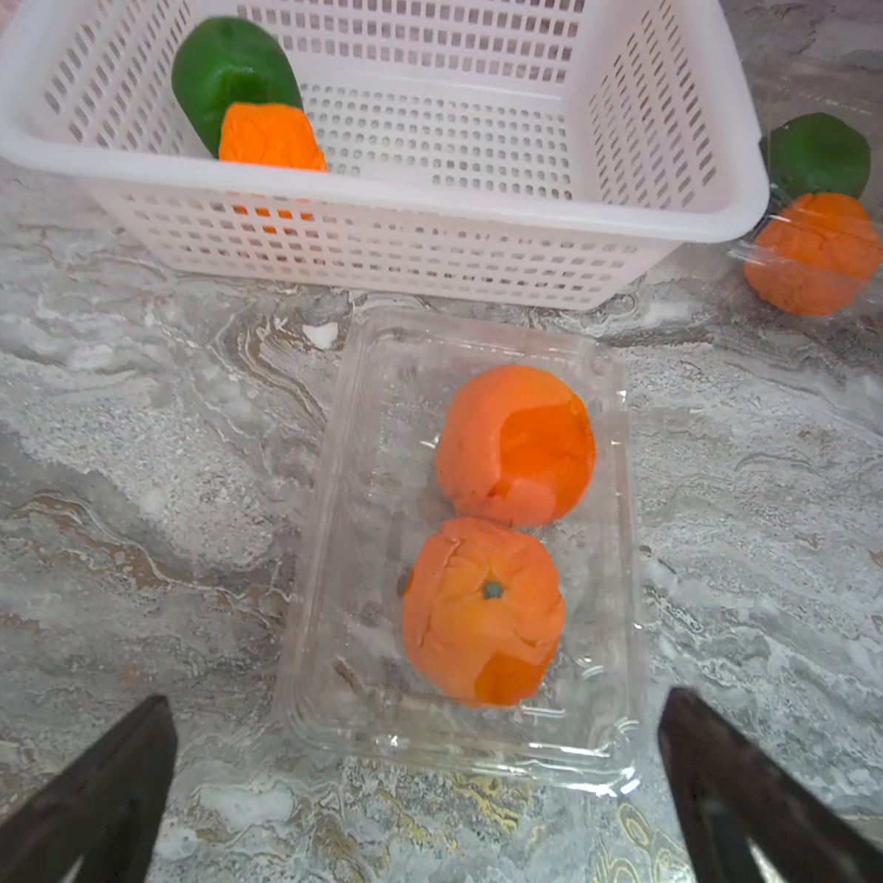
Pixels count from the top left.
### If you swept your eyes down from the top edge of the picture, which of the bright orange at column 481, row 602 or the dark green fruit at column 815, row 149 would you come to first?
the dark green fruit

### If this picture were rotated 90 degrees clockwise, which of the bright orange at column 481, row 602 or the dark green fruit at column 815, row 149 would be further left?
the bright orange

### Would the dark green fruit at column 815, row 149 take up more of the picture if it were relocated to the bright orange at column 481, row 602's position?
yes

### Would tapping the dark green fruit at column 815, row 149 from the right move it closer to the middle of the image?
yes

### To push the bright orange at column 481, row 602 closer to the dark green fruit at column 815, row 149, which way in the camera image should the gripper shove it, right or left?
right

